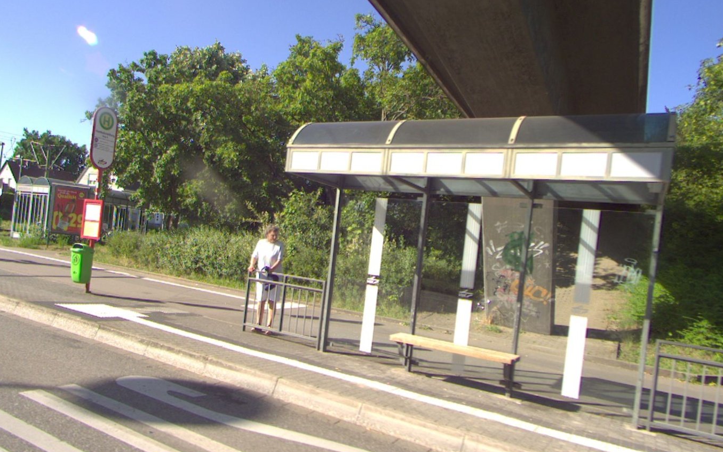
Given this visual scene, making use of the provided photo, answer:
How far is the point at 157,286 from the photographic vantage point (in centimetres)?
1300

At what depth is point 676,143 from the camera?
180 inches

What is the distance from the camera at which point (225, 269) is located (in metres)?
15.4

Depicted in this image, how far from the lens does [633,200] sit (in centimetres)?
584

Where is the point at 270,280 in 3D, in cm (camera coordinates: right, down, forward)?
(-142, 81, 803)

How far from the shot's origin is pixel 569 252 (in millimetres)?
17892

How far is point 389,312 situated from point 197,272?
6.78m

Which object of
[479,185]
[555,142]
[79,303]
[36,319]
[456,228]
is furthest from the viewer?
[456,228]

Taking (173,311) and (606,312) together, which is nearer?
(173,311)

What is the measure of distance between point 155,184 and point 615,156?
15635 mm

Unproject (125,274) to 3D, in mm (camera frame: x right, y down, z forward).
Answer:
(-7065, 1388, 15311)

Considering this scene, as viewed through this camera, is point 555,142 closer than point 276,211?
Yes

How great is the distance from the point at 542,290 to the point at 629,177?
701cm

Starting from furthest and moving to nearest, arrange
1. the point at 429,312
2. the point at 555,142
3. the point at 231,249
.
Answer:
the point at 231,249 > the point at 429,312 > the point at 555,142

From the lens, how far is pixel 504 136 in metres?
5.23

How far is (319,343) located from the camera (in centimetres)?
744

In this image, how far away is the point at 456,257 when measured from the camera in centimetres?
1588

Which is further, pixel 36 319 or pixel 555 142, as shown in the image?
pixel 36 319

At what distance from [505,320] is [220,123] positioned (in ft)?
32.6

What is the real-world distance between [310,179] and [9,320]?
187 inches

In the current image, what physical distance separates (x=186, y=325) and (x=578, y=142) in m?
5.92

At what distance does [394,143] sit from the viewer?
225 inches

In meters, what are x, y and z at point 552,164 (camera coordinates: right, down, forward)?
(1.75, -0.54, 4.99)
